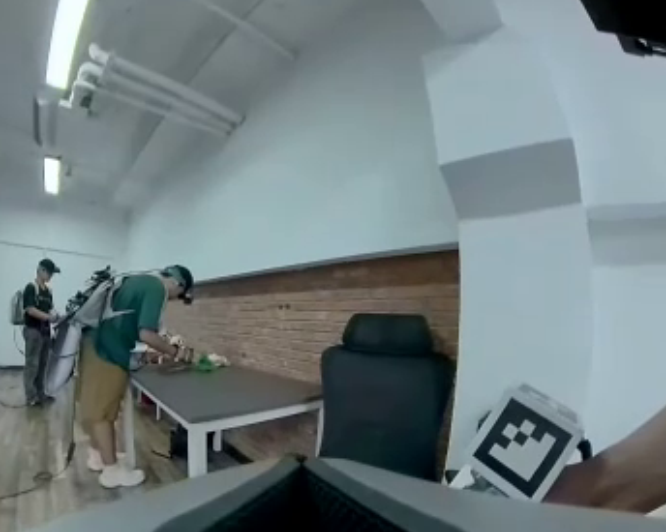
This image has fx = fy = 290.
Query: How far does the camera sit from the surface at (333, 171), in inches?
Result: The camera is 61.1 inches from the surface at (333, 171).
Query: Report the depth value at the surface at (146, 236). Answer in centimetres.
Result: The camera is 378.0 centimetres from the surface at (146, 236).
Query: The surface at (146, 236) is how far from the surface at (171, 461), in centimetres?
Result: I'd say 325.2 centimetres.
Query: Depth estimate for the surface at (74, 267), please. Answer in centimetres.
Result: I'd say 397.0 centimetres.
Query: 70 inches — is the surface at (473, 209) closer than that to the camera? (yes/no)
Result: Yes.
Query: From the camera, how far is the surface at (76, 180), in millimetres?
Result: Looks like 3571 millimetres.
